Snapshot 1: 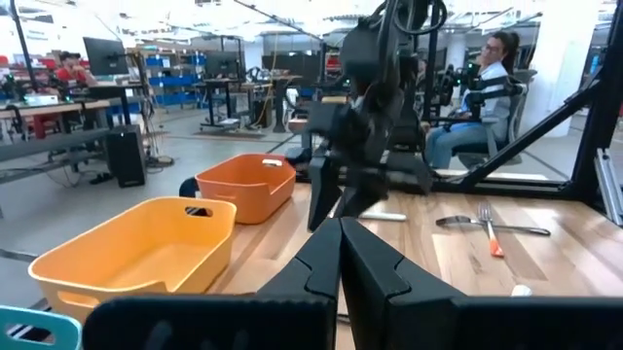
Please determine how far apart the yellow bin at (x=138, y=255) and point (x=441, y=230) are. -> Straight line: 1.6 ft.
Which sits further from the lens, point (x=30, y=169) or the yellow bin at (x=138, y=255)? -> That's point (x=30, y=169).
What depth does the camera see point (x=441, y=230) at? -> Approximately 1.8 ft.
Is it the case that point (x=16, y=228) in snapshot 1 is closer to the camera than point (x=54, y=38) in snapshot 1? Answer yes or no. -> yes
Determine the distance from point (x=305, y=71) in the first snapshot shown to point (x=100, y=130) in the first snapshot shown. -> Just about 9.5 ft.
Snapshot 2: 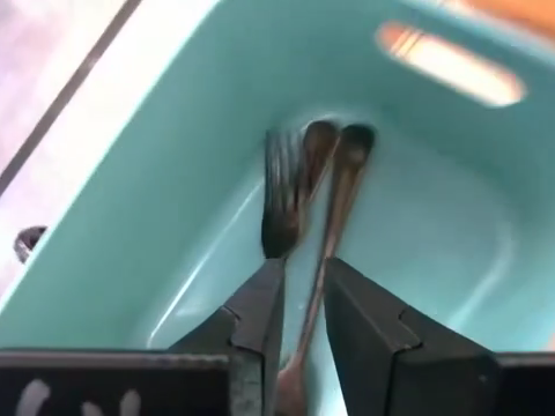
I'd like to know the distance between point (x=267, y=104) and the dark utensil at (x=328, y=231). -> Approximately 0.2 ft.
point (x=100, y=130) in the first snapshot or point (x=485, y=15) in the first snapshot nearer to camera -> It looks like point (x=100, y=130) in the first snapshot is nearer.
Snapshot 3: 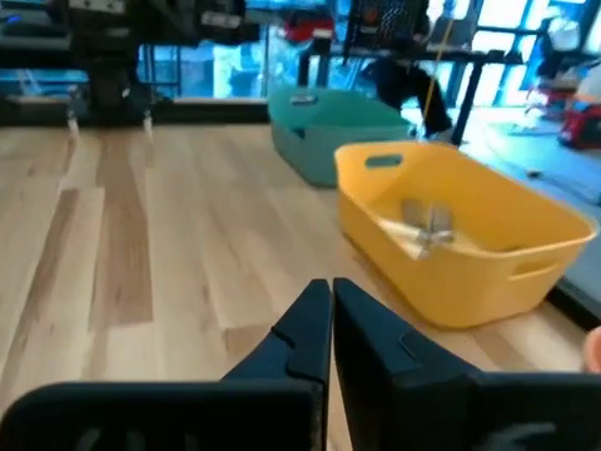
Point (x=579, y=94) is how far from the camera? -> The depth is 13.9 ft.
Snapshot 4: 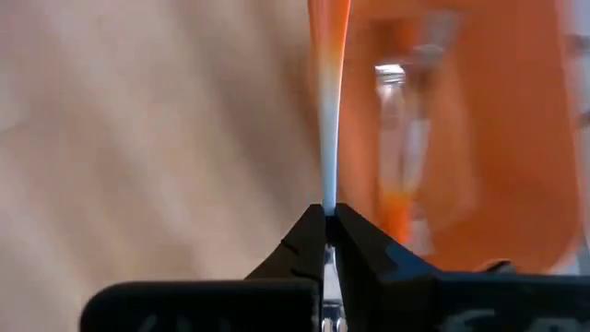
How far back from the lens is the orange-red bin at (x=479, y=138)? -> Depth: 0.8 ft.
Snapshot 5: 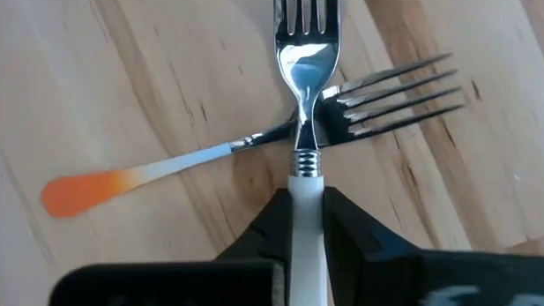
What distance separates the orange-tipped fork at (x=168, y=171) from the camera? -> The depth is 0.4 ft.
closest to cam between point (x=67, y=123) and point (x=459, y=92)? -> Point (x=459, y=92) is nearer the lens.
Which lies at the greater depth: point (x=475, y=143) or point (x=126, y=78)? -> Point (x=126, y=78).
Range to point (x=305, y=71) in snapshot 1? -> I'd say 16.0 ft.
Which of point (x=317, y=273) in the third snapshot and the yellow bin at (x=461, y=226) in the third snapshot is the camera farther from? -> The yellow bin at (x=461, y=226) in the third snapshot sits farther back.
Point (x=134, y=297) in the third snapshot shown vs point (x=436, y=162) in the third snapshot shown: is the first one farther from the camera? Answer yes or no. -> no
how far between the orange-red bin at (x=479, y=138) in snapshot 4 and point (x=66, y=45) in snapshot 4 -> About 0.9 ft apart.
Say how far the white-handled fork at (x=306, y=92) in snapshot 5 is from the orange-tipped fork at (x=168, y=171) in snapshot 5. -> Estimated: 0.2 ft.
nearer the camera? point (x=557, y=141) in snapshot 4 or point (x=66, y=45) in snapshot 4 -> That would be point (x=66, y=45) in snapshot 4.
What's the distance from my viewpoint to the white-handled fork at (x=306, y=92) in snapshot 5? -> I'd say 0.3 ft.
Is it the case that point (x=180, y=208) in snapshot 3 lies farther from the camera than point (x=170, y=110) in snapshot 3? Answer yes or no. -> no
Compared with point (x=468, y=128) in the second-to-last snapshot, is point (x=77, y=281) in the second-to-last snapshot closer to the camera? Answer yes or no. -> yes
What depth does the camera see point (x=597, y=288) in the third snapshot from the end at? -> 6.1 ft.
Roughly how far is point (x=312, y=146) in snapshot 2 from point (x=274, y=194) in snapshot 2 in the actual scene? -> 0.1 ft
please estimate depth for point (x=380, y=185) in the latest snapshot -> 0.3 ft from the camera.
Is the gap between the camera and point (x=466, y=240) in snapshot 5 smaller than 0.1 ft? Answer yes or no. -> no
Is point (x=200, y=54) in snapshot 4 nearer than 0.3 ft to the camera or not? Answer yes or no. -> no
